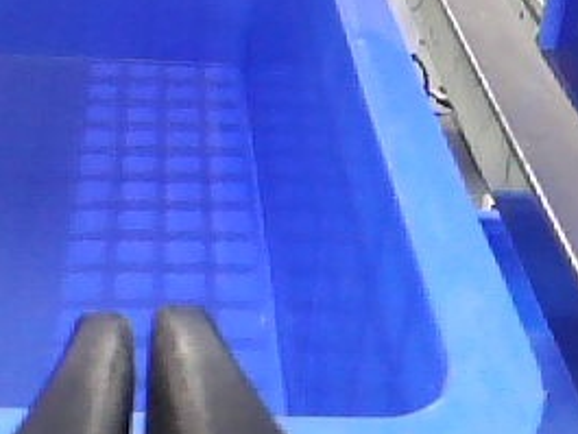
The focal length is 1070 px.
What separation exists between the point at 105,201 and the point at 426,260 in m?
0.284

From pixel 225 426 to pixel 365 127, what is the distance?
0.596 feet

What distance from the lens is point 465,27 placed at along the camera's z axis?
53.0cm

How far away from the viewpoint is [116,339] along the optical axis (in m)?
0.109

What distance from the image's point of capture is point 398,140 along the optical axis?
25.4cm

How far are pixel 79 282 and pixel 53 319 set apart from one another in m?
0.024

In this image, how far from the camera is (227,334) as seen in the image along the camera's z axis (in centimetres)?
42.0

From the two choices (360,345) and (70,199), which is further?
(70,199)

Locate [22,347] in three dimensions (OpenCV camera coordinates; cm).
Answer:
(-9.9, 4.9, 40.4)

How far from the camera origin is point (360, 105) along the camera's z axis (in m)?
0.276

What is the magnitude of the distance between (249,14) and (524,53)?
0.456 feet

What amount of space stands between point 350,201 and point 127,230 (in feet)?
0.648

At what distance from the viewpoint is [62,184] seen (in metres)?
0.488

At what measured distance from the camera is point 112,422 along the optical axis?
0.306 ft

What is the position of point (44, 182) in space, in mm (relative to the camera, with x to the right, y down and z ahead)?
(-111, -15, 489)

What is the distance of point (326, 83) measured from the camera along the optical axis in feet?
1.086

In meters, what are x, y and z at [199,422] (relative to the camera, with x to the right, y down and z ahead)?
(-0.008, 0.017, 0.094)

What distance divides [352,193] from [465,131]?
8.97 inches

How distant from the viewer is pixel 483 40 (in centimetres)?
52.3
